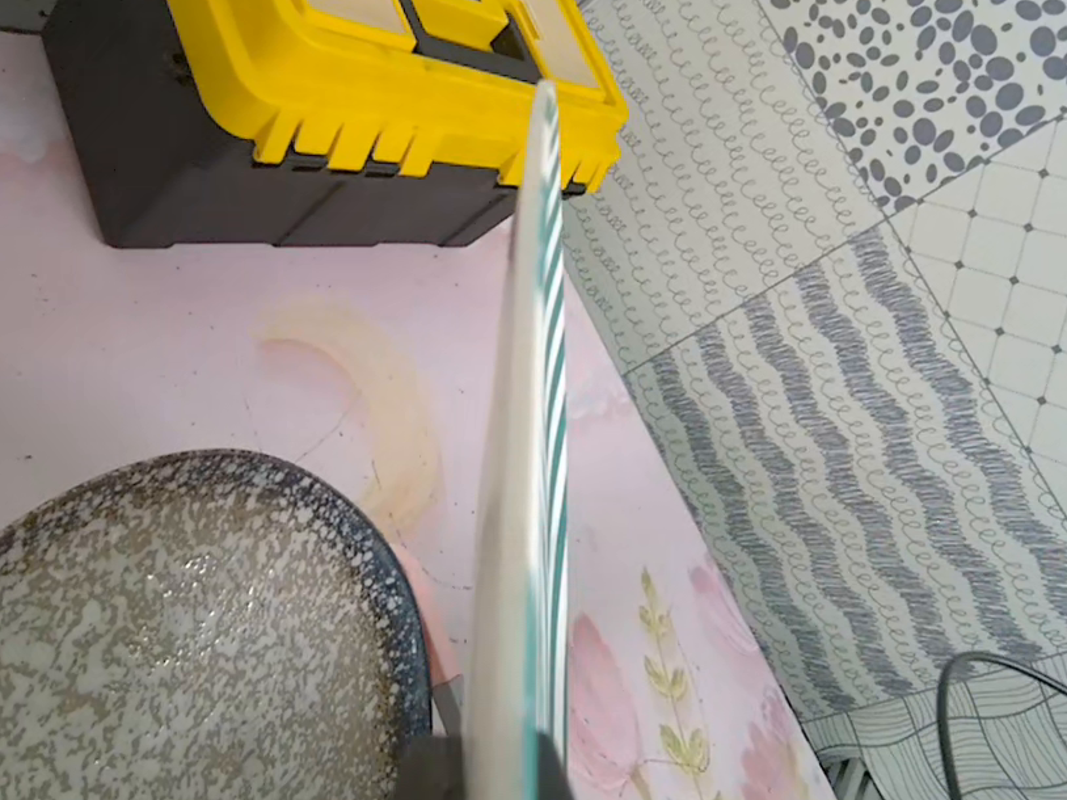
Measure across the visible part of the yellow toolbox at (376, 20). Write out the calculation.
Real span ≈ 35.0 cm
Opposite edges: (47, 22), (582, 19)
Apparent span = sqrt((582 - 47)^2 + (22 - 19)^2) = 535 px
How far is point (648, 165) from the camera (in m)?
0.882
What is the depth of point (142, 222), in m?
0.473
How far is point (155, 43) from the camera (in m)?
0.425
